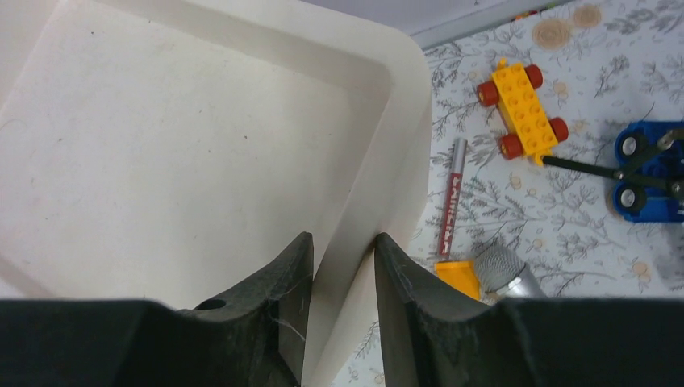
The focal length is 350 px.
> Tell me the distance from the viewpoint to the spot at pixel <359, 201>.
Approximately 13.9 cm.
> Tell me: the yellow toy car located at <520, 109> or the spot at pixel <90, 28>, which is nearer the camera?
The spot at pixel <90, 28>.
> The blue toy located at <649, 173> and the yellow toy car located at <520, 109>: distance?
Approximately 12.8 cm.
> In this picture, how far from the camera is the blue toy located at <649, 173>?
Approximately 31.8 cm.
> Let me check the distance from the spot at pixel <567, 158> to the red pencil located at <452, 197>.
Approximately 12.7 cm.
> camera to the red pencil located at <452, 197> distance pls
Approximately 38.3 cm.
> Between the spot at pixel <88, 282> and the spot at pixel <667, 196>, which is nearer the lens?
The spot at pixel <88, 282>.
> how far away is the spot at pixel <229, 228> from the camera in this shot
Approximately 18.3 cm.
